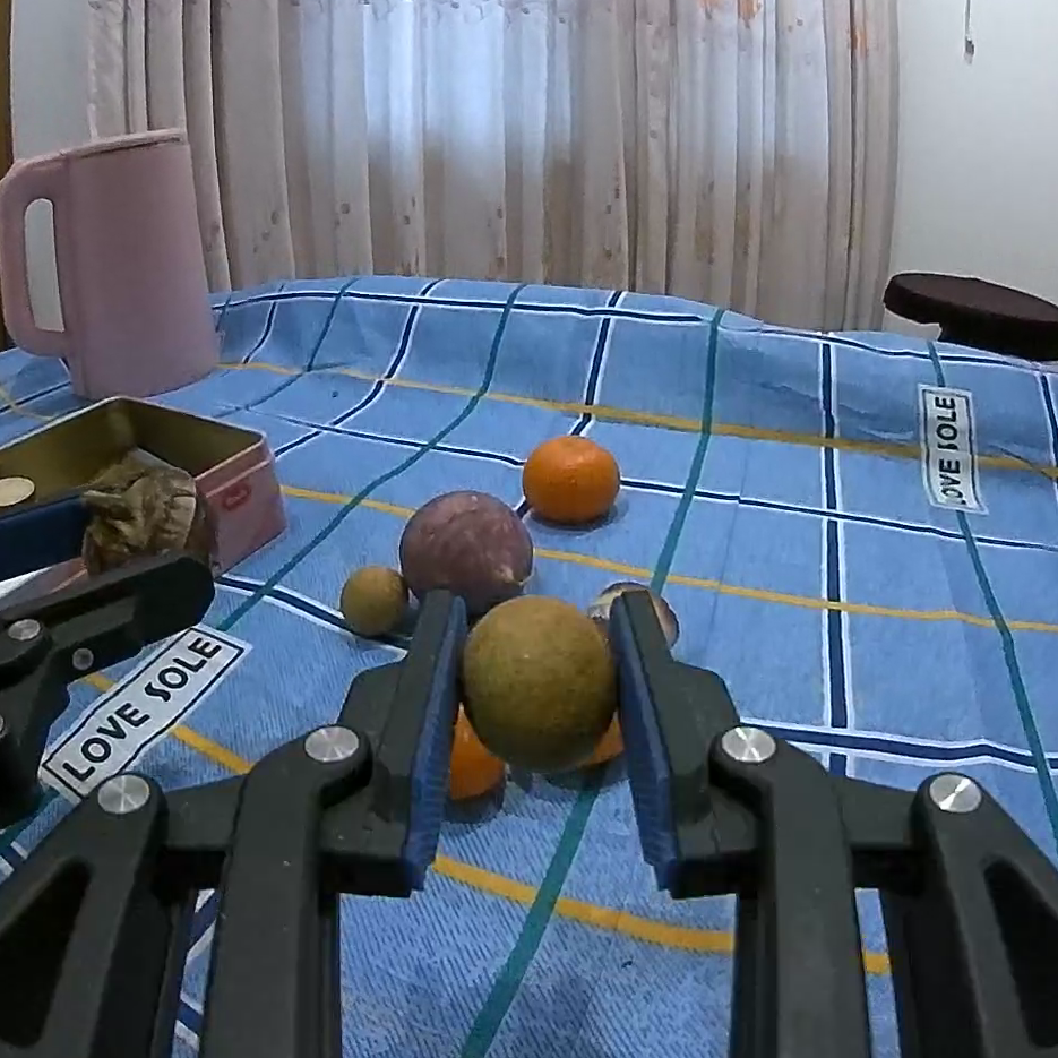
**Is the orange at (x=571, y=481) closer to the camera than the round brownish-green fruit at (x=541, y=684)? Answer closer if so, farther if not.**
farther

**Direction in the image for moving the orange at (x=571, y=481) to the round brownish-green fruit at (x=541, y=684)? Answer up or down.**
down

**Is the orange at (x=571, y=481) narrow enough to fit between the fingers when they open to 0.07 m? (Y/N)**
Y

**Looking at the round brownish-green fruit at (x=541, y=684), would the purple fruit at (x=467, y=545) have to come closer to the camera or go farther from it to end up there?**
closer

